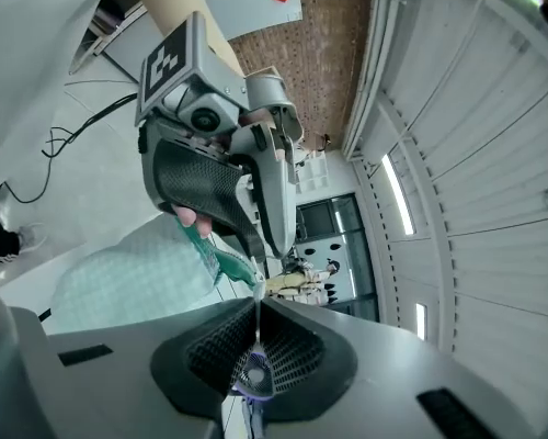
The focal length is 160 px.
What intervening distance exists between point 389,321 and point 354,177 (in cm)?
352.8

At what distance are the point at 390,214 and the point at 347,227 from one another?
115.1cm

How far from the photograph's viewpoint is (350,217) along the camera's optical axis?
4.058 meters

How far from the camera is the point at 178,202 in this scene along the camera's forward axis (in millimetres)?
109

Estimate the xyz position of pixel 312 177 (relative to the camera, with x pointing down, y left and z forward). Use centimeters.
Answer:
(-96.7, -90.3, 372.1)

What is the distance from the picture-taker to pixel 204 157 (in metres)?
0.129

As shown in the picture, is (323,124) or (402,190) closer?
(402,190)

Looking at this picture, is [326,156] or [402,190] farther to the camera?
[326,156]

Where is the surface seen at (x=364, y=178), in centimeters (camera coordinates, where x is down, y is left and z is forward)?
(-99.6, -223.2, 377.8)

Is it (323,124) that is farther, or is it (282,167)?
(323,124)

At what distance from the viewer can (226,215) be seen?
0.450 ft

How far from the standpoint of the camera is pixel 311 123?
2.926 m

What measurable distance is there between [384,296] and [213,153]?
4.443 meters

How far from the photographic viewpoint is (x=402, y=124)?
1.890 meters

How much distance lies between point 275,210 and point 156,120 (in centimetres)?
11.3

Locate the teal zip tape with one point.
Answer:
[219, 257]

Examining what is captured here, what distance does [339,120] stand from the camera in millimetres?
2939

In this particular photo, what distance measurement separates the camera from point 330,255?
13.220 feet
